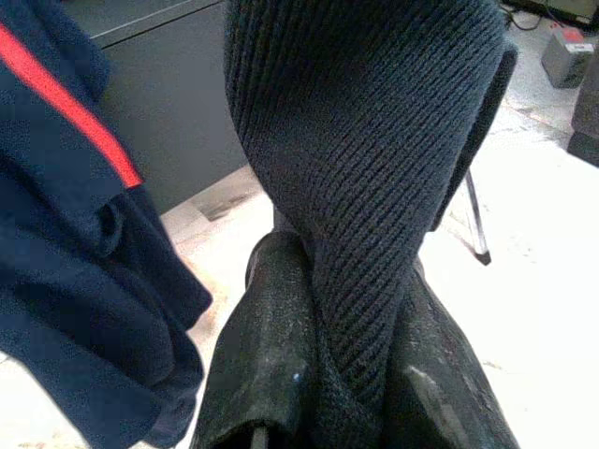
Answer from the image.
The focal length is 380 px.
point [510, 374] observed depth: 69.9 centimetres
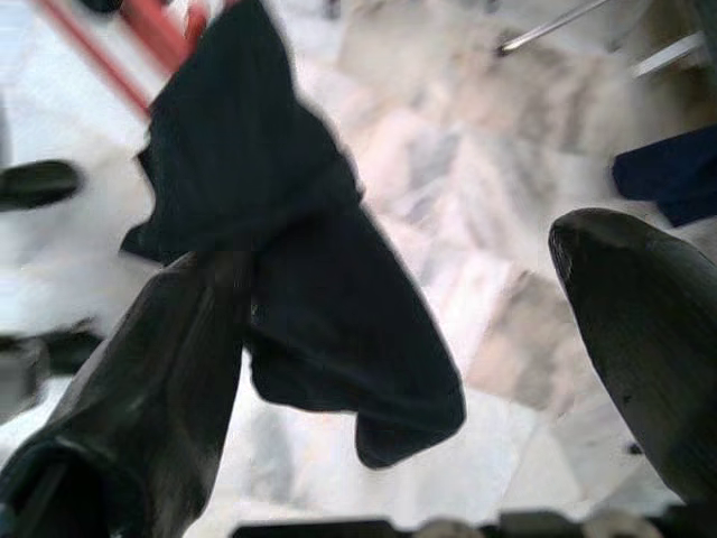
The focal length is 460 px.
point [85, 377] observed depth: 6.0 centimetres
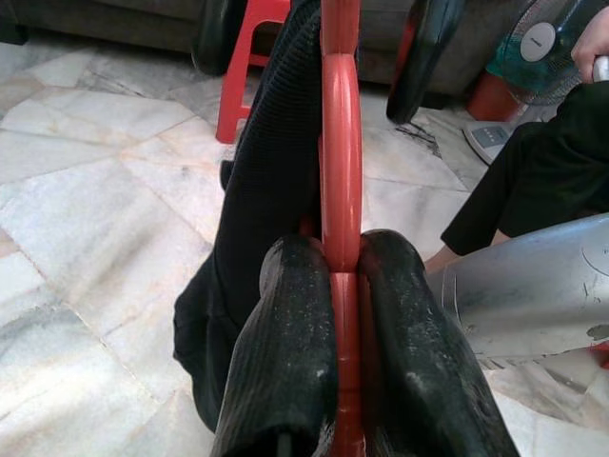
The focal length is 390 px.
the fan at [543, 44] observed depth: 113.3 centimetres
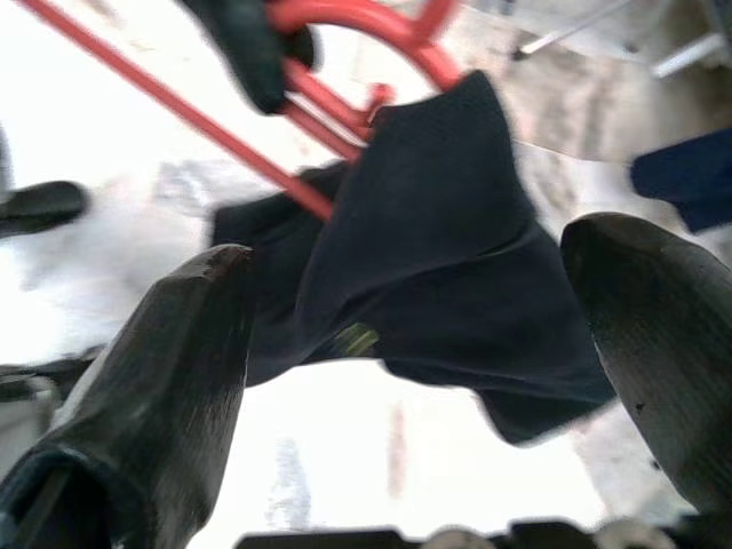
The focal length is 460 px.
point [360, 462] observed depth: 86.4 centimetres
